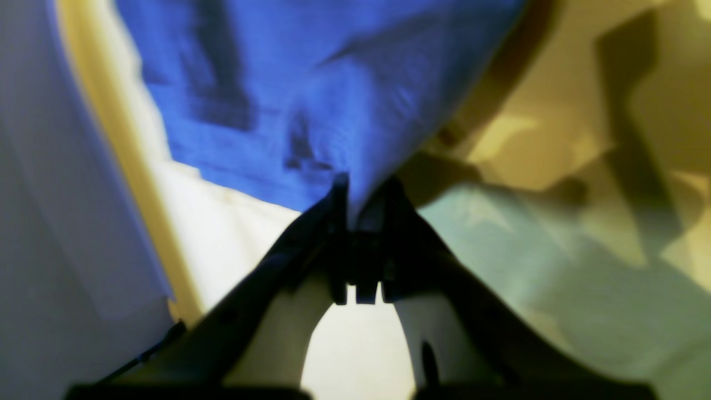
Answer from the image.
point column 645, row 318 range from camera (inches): 4
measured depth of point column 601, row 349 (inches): 4
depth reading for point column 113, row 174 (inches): 16
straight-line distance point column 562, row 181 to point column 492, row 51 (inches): 2
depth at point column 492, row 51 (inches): 4
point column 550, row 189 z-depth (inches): 4
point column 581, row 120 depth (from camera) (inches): 4
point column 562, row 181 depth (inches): 4
